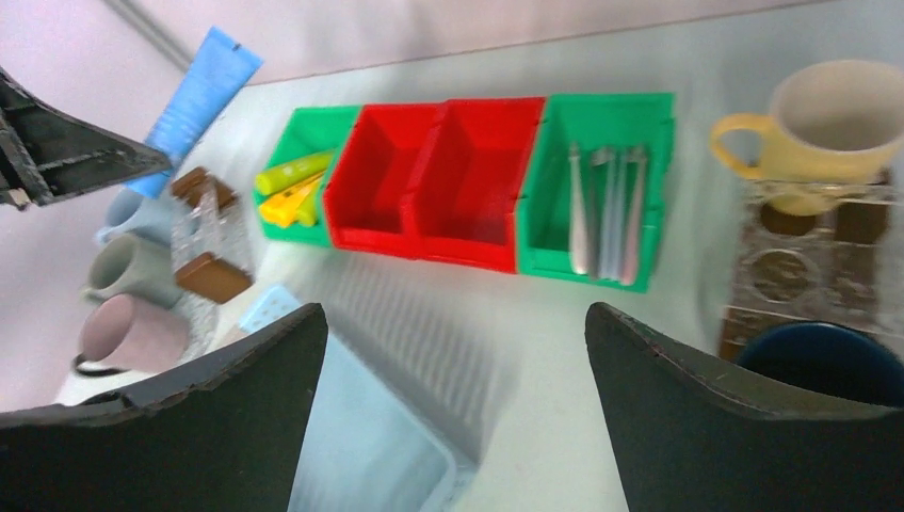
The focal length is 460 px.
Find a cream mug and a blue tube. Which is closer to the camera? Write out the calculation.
Cream mug: at (829, 130), depth ~ 34.8 cm
Blue tube: at (224, 66), depth ~ 38.3 cm
Compare the depths: 34.8 < 38.3
Closer to the camera: cream mug
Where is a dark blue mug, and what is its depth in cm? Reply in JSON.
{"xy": [818, 356], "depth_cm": 28.1}
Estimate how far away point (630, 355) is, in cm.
11.0
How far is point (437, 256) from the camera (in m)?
0.486
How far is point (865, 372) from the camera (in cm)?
26.2
